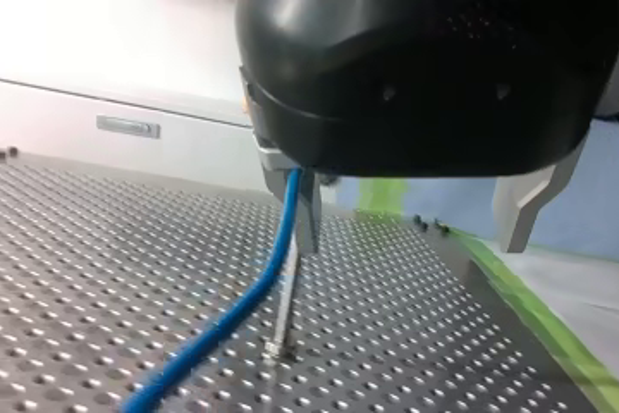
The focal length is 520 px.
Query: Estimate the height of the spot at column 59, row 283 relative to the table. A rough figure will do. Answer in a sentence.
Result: It's 0 inches up.
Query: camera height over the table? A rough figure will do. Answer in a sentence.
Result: The camera is at 6 inches.
